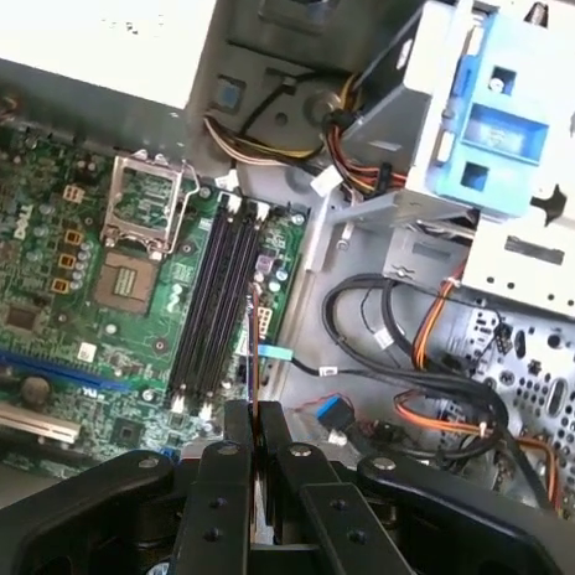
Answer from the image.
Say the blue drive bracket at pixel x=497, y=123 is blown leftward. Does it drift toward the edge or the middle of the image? the middle
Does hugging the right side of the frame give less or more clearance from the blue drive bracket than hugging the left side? less
